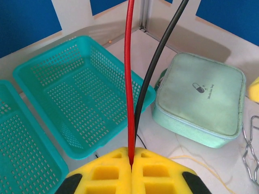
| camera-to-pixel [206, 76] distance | 0.478 meters |
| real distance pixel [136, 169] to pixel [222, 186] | 0.449 meters |
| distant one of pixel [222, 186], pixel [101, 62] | Pixel [101, 62] |
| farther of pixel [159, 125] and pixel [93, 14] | Pixel [93, 14] |
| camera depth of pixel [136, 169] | 0.067 meters |
